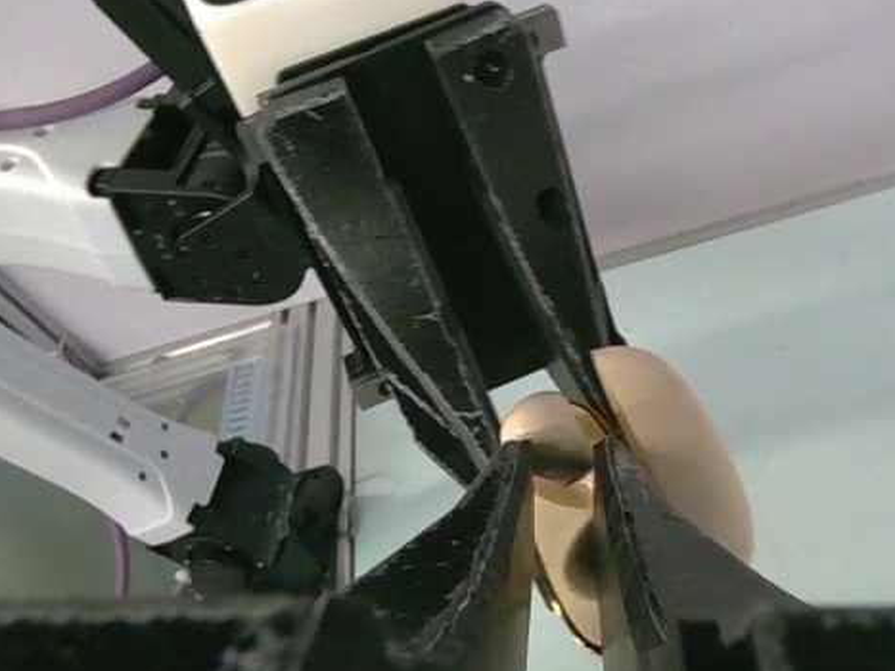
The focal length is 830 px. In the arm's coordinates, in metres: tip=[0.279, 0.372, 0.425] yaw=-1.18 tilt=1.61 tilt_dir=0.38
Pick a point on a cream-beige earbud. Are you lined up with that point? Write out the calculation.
Cream-beige earbud: at (669, 430)
Going straight down, the gripper lands at: (564, 460)
Gap right in the picture ≈ 0.019 m
Gap up in the picture ≈ 0.002 m
Picture right, in the arm's axes = (cos(yaw), sin(yaw)) = (cos(-1.18), sin(-1.18)) = (0.381, -0.925)
Picture up, in the arm's axes = (-sin(yaw), cos(yaw)) = (0.925, 0.381)
Move = gap right × picture right + gap up × picture up = 0.019 × (0.381, -0.925) + 0.002 × (0.925, 0.381) = (0.009, -0.017) m
New position = tip + move = (0.279, 0.372) + (0.009, -0.017) = (0.288, 0.355) m
Distance to move = √(0.009² + (-0.017)²) = 0.019 m
Lined up (within 0.02 m)? 0.019 < 0.02, so yes
